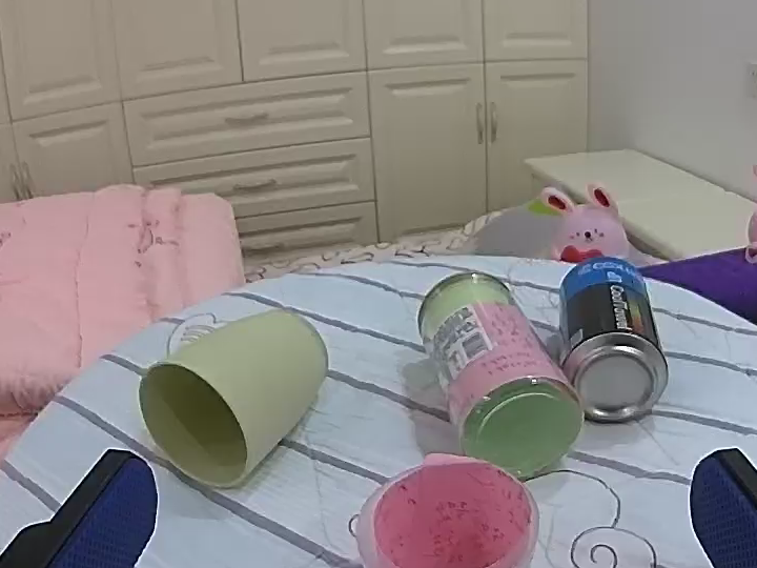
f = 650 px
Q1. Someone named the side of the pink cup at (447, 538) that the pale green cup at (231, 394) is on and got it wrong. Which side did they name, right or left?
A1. right

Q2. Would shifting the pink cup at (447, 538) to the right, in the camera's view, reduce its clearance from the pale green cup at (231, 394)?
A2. no

